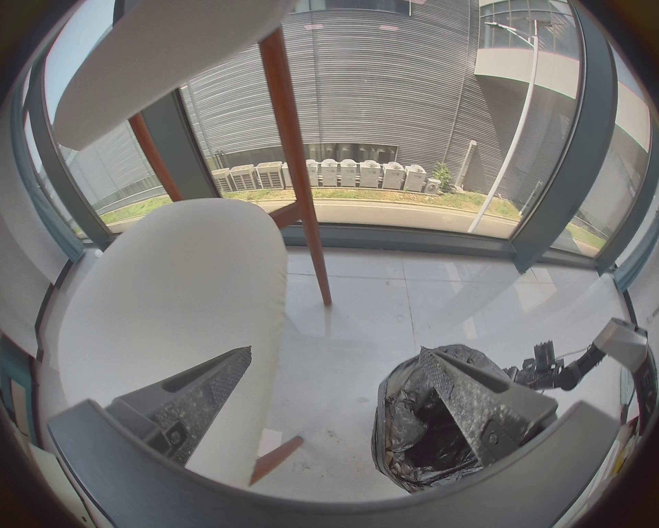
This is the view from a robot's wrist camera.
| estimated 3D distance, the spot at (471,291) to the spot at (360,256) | 18.6 inches |
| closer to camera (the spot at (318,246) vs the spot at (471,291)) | the spot at (318,246) |
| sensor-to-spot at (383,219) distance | 28.1 inches |
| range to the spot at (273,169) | 23.0 inches |
